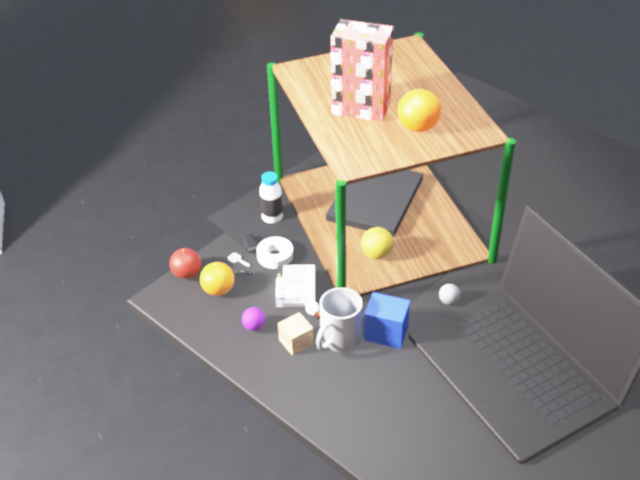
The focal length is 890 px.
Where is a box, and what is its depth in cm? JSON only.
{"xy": [295, 285], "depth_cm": 170.3}
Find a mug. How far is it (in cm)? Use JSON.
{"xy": [340, 328], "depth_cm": 157.5}
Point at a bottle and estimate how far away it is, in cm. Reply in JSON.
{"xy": [271, 198], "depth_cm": 183.4}
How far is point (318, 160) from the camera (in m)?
2.032
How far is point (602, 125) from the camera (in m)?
3.221
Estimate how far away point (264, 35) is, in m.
3.738
